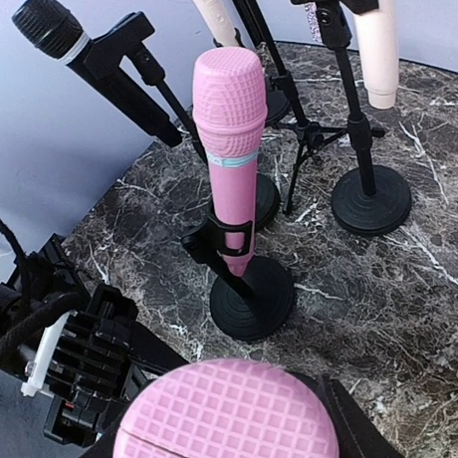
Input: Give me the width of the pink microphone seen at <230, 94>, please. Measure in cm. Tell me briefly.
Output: Edge to edge, the pink microphone seen at <230, 94> spans 3.7 centimetres.
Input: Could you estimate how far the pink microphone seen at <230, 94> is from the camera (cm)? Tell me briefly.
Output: The estimated depth of the pink microphone seen at <230, 94> from the camera is 17.3 centimetres.
